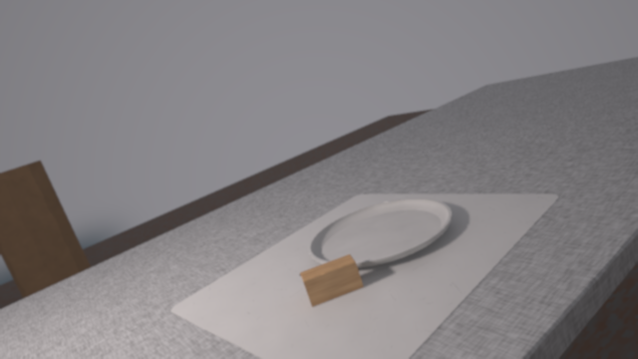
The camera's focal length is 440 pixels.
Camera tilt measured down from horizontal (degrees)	13 degrees
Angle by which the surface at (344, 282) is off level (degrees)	90 degrees
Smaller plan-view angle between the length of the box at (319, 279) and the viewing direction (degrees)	83 degrees
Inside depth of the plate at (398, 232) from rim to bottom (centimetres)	1.2 cm
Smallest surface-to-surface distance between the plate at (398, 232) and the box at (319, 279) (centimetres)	0.8 cm
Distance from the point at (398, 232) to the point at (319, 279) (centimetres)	15.9 cm
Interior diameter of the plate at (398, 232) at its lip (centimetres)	18.8 cm
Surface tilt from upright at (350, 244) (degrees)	90 degrees
